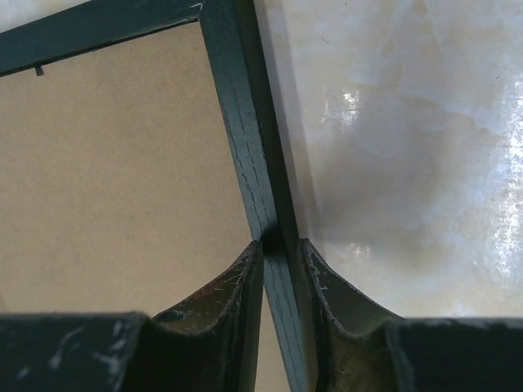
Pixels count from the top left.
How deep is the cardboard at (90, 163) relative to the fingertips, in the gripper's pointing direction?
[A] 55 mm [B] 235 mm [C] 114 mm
[A]

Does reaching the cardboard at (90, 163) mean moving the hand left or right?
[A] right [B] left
[B]

